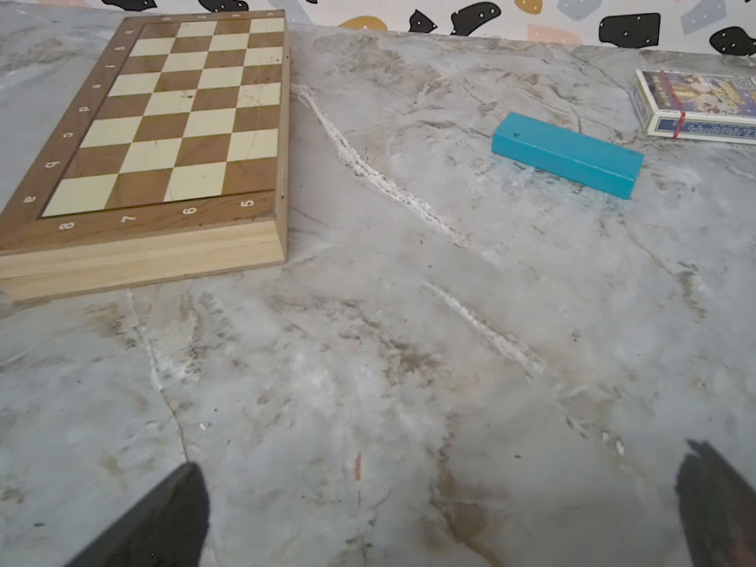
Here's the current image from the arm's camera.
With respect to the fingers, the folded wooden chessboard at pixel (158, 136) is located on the left.
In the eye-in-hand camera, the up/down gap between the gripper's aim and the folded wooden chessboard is 0.7 centimeters up.
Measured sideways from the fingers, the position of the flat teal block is 7.2 centimeters right.
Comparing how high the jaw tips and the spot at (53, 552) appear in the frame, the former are higher.
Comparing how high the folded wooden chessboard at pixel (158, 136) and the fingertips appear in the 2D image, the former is higher.
